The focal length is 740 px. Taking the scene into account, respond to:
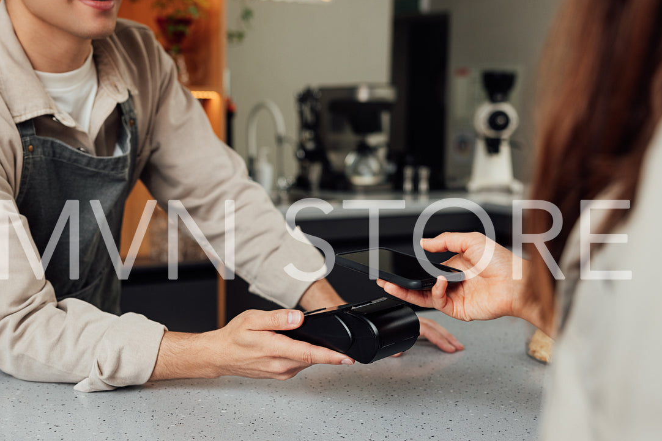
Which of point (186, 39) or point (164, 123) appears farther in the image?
point (186, 39)

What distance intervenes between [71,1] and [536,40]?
4.23 metres

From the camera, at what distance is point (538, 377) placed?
3.42 feet

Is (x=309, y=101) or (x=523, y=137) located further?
(x=523, y=137)

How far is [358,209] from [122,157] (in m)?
1.66

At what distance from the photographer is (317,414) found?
87 centimetres

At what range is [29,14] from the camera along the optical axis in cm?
127

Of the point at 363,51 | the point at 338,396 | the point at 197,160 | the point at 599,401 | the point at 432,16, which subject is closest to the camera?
the point at 599,401

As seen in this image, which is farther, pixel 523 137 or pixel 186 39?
pixel 523 137

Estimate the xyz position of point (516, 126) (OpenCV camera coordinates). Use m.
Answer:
(0.84, -0.43, 3.46)

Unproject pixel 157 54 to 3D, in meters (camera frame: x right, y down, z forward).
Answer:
(-0.36, -0.34, 1.51)

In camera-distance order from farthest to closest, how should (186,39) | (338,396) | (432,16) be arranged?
(432,16) > (186,39) > (338,396)

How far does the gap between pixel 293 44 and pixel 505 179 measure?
1421mm

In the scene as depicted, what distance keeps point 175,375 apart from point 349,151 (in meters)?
2.55

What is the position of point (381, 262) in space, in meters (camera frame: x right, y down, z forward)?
(0.07, 0.06, 0.98)

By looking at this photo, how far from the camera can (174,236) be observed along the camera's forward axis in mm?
2811

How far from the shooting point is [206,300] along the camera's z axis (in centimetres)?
289

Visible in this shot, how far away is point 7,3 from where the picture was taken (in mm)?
1295

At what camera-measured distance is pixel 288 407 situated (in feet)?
2.94

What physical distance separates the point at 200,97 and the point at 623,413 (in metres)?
2.74

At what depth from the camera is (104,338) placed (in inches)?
37.3

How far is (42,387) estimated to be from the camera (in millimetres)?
946

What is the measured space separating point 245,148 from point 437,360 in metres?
3.06
